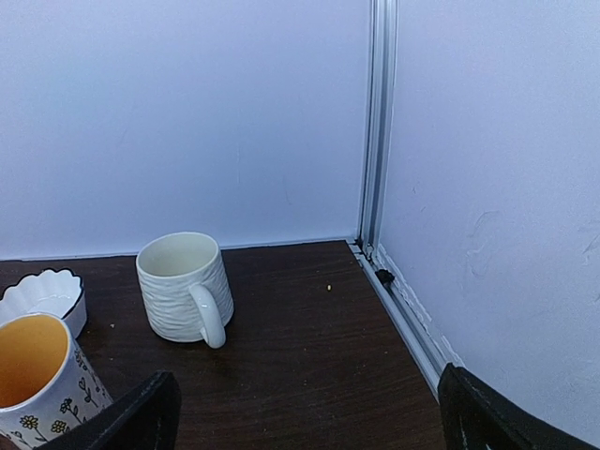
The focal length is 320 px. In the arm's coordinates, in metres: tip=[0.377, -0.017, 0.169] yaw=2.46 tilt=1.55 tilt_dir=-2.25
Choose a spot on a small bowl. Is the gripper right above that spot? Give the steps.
Small bowl: at (51, 292)
Going straight down, the gripper lands: below the image
Error right in the image ≈ -0.346 m
Error up in the image ≈ 0.196 m
Image right, in the arm's axes = (cos(yaw), sin(yaw)) = (cos(2.46), sin(2.46)) = (-0.777, 0.630)
Image up, in the arm's axes = (-sin(yaw), cos(yaw)) = (-0.630, -0.777)
Move = error right × image right + error up × image up = -0.346 × (-0.777, 0.630) + 0.196 × (-0.630, -0.777) = (0.145, -0.370) m
Target = tip + move = (0.377, -0.017) + (0.145, -0.370) = (0.522, -0.387) m
Length of the move = √(0.145² + (-0.370)²) = 0.397 m
Lined up (within 0.02 m)? 0.397 ≥ 0.02, so no
